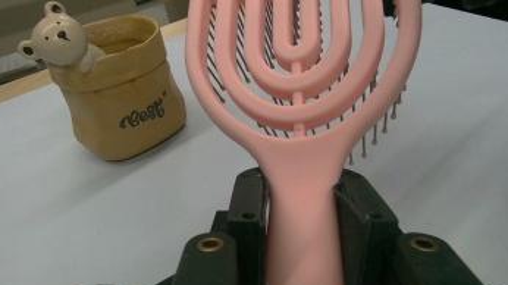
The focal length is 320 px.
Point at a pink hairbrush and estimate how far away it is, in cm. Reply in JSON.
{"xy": [329, 103], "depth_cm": 8.1}
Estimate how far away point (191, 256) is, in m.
0.063
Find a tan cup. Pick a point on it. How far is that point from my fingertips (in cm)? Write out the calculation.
Where the fingertips would meet: pixel (291, 197), depth ≈ 11.4 cm
Tan cup: pixel (125, 99), depth ≈ 21.0 cm
Ahead = object depth - fingertip depth = 21.0 - 11.4 = 9.6 cm
Right of the fingertips ≈ -10.2 cm
Down from the fingertips ≈ -5.9 cm
Straight-line distance = √(ahead² + right² + down²) = √(9.6² + (-10.2)² + (-5.9)²) = 15.2 cm
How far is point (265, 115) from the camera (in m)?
0.086
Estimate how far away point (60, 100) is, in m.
0.310
